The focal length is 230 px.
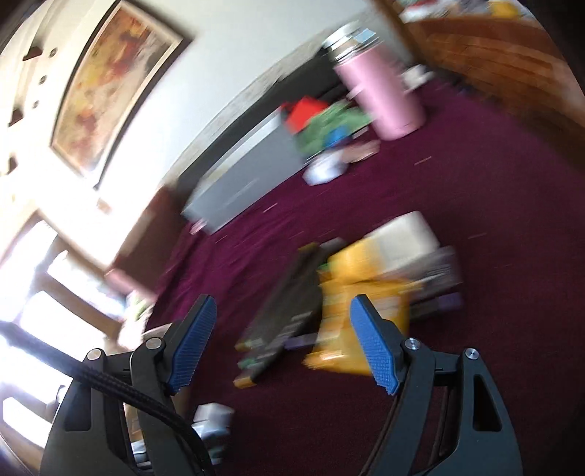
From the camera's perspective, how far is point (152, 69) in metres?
1.116

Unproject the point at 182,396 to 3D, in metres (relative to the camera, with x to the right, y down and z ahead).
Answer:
(-0.149, 0.237, 0.258)

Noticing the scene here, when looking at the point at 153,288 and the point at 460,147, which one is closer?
the point at 460,147

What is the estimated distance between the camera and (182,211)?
1.773 metres

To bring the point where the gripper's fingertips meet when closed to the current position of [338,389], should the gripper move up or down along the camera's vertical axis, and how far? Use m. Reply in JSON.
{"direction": "down", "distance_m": 0.088}

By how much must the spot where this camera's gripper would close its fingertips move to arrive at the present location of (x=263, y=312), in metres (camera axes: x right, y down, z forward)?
(-0.022, 0.047, 0.122)

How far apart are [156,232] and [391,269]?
1.718 meters

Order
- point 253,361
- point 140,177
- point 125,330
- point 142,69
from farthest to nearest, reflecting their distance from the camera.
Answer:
point 125,330 > point 140,177 > point 142,69 > point 253,361

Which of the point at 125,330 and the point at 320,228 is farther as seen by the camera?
the point at 125,330

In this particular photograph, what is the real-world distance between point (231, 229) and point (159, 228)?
53.68 inches

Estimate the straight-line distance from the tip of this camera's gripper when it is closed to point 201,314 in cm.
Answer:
5.1

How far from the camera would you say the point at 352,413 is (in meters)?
0.132

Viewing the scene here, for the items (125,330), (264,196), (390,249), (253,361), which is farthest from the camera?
(125,330)

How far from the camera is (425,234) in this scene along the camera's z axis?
16.1cm

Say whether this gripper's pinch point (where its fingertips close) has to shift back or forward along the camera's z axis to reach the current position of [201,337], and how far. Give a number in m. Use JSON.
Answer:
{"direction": "back", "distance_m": 0.038}

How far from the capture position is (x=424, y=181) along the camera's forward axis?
0.213 metres

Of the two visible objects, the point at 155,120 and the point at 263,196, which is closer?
the point at 263,196

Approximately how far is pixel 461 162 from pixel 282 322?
0.891 ft

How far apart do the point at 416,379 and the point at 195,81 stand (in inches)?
71.67

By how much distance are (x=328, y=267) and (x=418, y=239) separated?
0.317ft

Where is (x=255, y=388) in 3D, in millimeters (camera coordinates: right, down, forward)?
(-29, 162, 207)

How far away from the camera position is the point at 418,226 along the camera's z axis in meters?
0.169

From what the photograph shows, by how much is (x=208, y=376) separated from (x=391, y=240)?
0.949 feet

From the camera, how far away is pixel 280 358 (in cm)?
21.4

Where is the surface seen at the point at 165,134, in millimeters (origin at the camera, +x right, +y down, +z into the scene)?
(-950, -863, 1522)

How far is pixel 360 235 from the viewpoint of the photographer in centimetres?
24.0

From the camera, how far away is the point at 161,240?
1.539m
